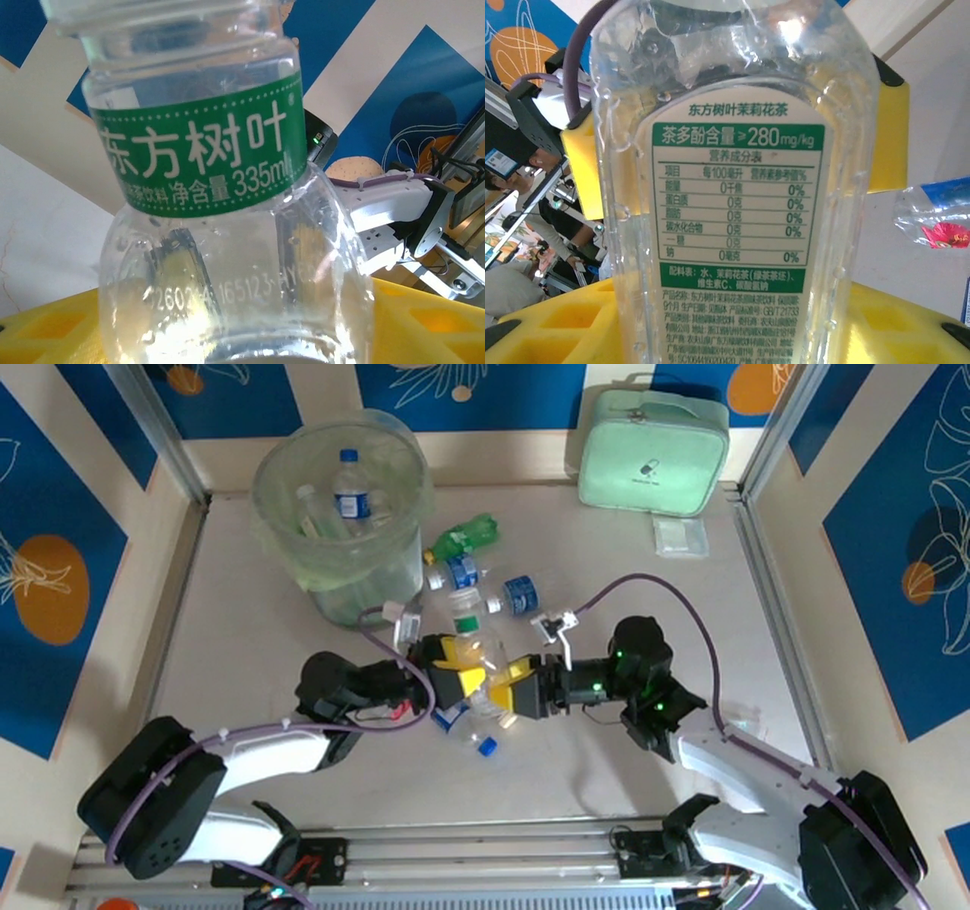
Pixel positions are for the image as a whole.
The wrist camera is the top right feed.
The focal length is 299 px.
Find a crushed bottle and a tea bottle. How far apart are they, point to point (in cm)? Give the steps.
Crushed bottle: pixel (940, 216), depth ≈ 26.6 cm
Tea bottle: pixel (735, 189), depth ≈ 6.2 cm
Difference in the image plane ≈ 19.3 cm
Depth difference = 26.6 - 6.2 = 20.4 cm
Straight-line distance = √(difference in the image plane² + depth difference²) = √(19.3² + 20.4²) = 28.1 cm
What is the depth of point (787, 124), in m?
0.06
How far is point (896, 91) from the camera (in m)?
0.09
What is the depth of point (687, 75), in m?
0.06
